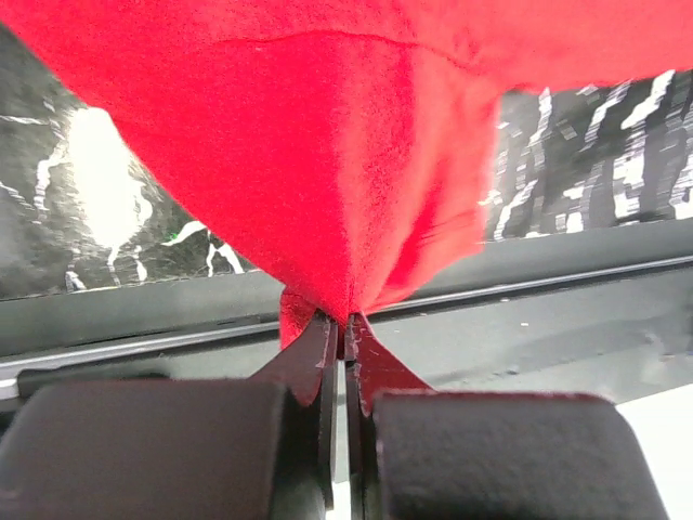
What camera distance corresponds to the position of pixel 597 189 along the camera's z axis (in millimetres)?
287

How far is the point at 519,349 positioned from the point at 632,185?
141 mm

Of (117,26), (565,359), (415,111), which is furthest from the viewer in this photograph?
(565,359)

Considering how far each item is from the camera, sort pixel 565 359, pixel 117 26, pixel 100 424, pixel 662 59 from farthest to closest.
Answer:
pixel 565 359 > pixel 662 59 > pixel 117 26 > pixel 100 424

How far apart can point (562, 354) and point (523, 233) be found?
111mm

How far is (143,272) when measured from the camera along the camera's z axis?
0.214 m

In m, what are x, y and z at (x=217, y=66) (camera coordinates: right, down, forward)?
(-0.057, -0.086, 0.183)

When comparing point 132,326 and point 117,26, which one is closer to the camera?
point 117,26

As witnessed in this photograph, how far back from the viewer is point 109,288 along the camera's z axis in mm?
211

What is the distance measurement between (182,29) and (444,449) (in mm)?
199

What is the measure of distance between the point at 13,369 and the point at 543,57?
1.093 feet

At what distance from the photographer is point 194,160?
190mm

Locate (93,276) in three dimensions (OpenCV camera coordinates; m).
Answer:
(-0.126, 0.006, 0.207)

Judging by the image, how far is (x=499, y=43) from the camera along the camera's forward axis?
227mm

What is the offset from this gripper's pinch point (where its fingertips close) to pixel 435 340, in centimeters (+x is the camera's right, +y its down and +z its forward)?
(6.0, 3.2, 13.2)

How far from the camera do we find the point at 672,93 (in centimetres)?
28.3

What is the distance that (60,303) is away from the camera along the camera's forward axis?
8.24 inches

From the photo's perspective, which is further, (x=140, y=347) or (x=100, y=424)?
(x=140, y=347)

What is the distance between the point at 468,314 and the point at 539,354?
7.8cm

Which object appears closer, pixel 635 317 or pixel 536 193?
pixel 536 193

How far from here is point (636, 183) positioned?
29.7 cm

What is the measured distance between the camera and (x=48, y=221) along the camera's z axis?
0.636ft

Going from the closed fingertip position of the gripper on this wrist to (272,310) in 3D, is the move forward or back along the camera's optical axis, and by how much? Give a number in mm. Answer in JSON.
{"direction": "forward", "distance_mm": 93}

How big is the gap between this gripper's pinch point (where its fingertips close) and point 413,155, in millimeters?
106

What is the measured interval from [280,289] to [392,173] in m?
0.090

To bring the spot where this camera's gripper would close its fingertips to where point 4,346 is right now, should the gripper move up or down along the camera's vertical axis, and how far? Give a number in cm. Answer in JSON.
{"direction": "down", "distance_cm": 2.2}

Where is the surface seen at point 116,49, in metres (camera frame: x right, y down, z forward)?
(-0.098, -0.091, 0.176)
